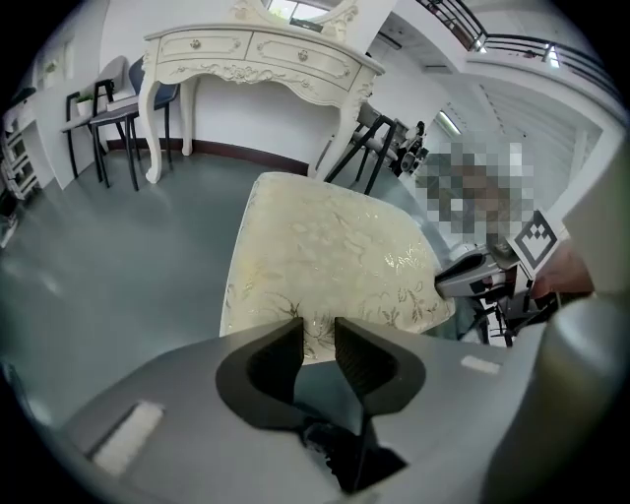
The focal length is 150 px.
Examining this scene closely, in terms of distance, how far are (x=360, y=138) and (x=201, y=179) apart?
1012 mm

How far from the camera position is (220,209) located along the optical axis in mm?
633

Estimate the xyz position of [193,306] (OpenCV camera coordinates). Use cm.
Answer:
(-40.9, 18.7, 37.8)

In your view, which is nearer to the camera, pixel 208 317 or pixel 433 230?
pixel 208 317

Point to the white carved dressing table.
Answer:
[256, 55]

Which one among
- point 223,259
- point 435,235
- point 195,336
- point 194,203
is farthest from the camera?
point 435,235

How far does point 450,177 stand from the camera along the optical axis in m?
3.722

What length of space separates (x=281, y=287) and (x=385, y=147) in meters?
1.085

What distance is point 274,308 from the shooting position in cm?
10.5

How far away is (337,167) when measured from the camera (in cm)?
96.8

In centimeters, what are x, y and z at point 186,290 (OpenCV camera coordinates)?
(-44.9, 14.2, 39.3)

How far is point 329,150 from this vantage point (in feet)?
1.934

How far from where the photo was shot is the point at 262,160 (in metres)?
0.960

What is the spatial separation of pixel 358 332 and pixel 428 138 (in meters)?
6.429

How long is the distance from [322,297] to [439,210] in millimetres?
5513

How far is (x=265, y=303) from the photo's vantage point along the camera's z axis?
105 mm

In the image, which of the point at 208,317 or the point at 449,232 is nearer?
the point at 208,317

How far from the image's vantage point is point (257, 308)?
0.102m
